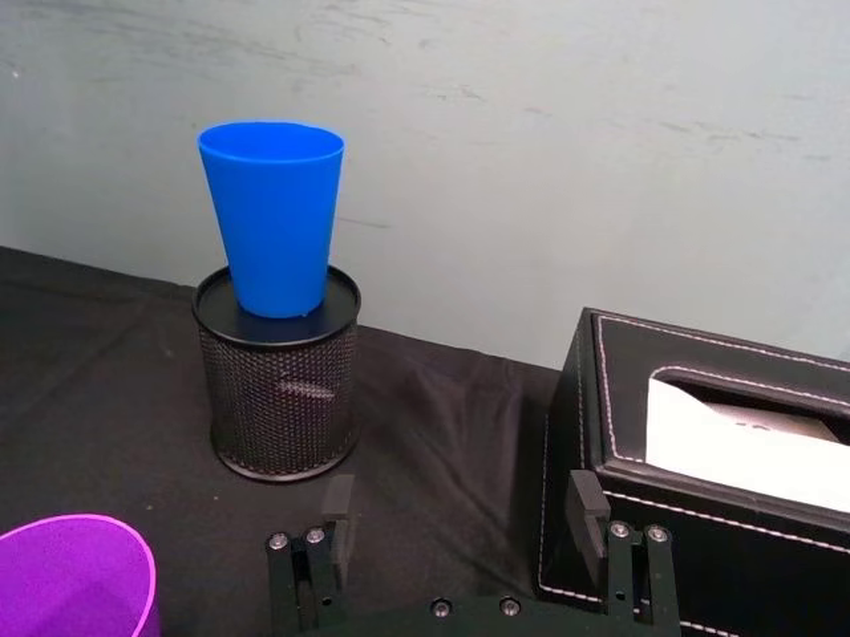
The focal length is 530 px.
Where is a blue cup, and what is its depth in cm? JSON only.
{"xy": [272, 171], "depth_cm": 20.6}
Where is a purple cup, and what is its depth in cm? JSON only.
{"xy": [77, 573], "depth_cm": 17.2}
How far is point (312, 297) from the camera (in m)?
0.260
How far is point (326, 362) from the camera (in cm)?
25.6
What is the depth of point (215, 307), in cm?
25.8
